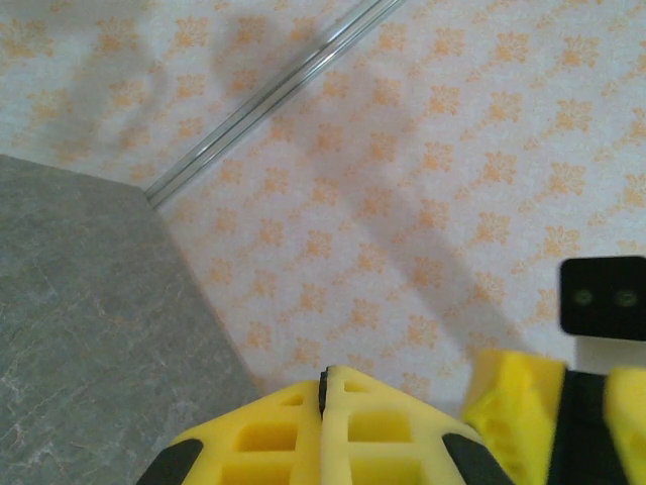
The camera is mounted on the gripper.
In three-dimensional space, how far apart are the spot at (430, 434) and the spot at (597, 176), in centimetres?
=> 64.9 cm
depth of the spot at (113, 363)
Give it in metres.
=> 0.461 m
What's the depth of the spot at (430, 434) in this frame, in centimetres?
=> 6.3 cm
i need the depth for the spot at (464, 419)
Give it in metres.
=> 0.156 m
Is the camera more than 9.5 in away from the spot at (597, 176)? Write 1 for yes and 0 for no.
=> 1
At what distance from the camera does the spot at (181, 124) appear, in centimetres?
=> 67.1 cm
